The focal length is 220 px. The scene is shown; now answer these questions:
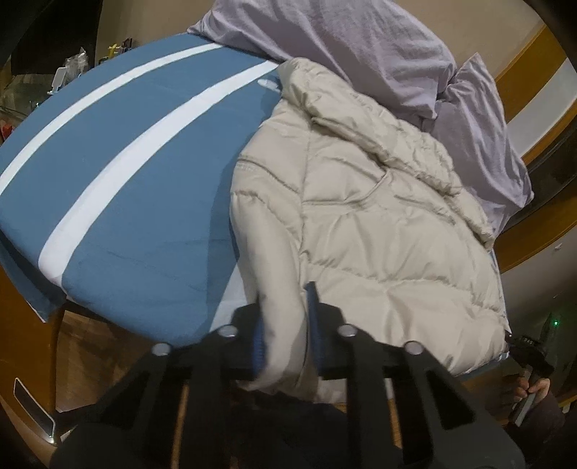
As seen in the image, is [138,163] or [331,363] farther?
[138,163]

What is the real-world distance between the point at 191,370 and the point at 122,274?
0.083 meters

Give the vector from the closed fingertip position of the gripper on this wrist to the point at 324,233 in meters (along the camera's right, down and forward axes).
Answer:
(0.025, -0.036, 0.015)

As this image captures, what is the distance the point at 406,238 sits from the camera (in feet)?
0.565

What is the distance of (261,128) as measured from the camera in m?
0.191

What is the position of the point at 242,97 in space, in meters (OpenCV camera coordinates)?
(-0.058, -0.179, 0.243)

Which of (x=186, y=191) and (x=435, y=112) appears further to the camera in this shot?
(x=435, y=112)

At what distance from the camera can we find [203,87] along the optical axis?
8.69 inches

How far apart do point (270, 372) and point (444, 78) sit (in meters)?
0.699

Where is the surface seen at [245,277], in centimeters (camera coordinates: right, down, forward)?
(-2.5, 2.5, 12.8)

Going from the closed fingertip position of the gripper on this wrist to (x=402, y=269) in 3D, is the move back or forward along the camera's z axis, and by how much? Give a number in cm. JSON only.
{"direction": "forward", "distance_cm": 3.3}

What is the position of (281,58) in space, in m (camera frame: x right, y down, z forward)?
(-0.013, -0.370, 0.355)

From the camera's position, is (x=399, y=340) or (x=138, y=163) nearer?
(x=399, y=340)

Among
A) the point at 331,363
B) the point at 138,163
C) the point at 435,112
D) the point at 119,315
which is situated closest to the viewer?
the point at 331,363

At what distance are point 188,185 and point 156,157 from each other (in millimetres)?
42

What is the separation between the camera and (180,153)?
0.534 ft

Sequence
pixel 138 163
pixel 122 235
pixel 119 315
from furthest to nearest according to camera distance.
pixel 138 163 → pixel 122 235 → pixel 119 315

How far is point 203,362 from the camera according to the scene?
5.9 cm

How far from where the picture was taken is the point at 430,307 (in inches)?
5.43

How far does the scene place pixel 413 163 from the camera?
26.6cm

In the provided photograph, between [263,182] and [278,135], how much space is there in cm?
7.6

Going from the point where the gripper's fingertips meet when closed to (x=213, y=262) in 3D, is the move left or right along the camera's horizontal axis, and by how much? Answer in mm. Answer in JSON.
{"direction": "left", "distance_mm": 47}

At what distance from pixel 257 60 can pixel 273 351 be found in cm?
47.5

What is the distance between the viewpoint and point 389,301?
0.465ft

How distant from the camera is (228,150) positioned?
0.186 m

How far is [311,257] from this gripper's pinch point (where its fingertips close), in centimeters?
2.6

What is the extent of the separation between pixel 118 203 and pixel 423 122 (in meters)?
0.657
